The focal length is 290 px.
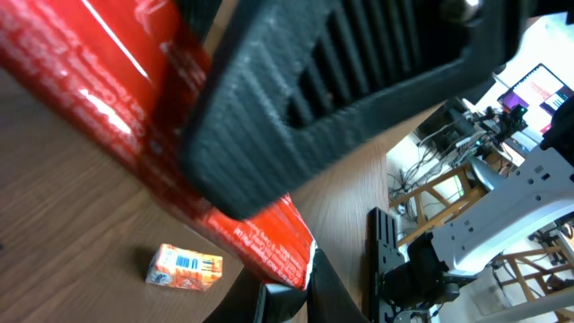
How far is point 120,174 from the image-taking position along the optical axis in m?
0.402

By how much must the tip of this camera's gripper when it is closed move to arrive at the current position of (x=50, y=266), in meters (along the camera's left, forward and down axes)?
(0.245, 0.202, 0.074)

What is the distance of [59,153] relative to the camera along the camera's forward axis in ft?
1.228

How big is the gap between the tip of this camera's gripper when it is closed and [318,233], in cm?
46.1

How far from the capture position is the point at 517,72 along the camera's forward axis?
2.566m

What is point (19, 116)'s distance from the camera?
1.238ft

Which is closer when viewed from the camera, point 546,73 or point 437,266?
point 437,266

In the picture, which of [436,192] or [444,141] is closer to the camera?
[436,192]

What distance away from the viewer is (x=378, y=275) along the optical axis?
1.677ft

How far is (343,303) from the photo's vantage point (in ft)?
0.199

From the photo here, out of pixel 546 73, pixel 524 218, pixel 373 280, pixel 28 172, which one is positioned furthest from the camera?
pixel 546 73

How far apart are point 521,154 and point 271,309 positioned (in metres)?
2.474

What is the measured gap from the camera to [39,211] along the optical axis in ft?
1.058

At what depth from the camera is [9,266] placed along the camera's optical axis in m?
0.281

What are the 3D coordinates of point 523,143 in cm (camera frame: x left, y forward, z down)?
(-163.8, 201.8, -13.2)

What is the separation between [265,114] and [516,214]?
14.74 inches

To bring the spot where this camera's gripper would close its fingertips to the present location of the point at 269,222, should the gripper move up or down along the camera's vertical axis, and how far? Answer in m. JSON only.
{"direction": "up", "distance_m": 0.020}

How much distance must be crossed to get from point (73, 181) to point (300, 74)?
419mm

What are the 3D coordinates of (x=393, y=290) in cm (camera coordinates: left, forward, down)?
(-16.6, 46.3, 20.5)

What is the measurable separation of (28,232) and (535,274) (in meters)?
3.147

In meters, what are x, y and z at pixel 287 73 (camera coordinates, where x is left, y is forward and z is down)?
(0.000, 0.044, -0.013)

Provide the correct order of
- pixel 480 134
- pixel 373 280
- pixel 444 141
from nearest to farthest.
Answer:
1. pixel 373 280
2. pixel 480 134
3. pixel 444 141

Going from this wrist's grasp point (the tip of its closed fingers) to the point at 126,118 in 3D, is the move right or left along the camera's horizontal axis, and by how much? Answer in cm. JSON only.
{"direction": "left", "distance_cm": 2.4}

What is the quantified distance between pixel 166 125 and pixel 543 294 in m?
3.110

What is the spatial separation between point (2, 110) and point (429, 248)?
59.8 cm

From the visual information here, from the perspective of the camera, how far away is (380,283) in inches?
19.63

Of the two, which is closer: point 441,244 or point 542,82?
point 441,244
